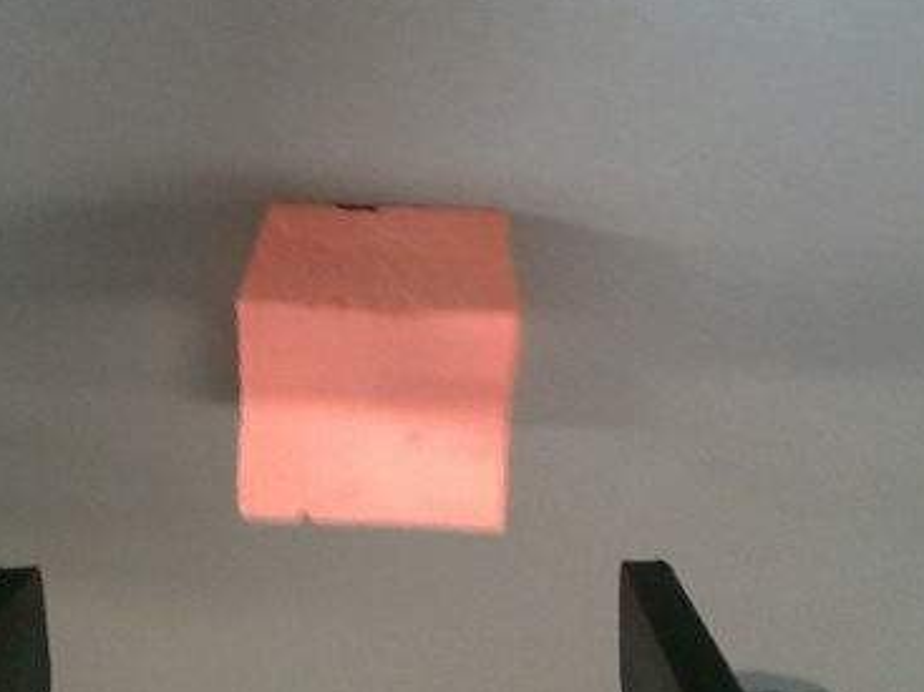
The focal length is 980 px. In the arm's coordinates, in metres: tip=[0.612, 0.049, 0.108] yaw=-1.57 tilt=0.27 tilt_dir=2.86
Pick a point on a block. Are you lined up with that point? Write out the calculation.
Block: pixel (373, 366)
Where the gripper would land: (370, 378)
Error right in the picture ≈ 0.001 m
Error up in the picture ≈ 0.003 m
Picture right, in the arm's axes = (cos(yaw), sin(yaw)) = (cos(-1.57), sin(-1.57)) = (0.001, -1.000)
Picture up, in the arm's axes = (-sin(yaw), cos(yaw)) = (1.000, 0.001)
Move = error right * picture right + error up * picture up = 0.001 * (0.001, -1.000) + 0.003 * (1.000, 0.001) = (0.003, -0.001) m
New position = tip + move = (0.612, 0.049) + (0.003, -0.001) = (0.615, 0.048) m
Length of the move = sqrt(0.003^2 + (-0.001)^2) = 0.003 m
Lined up (within 0.02 m)? 0.003 < 0.02, so yes
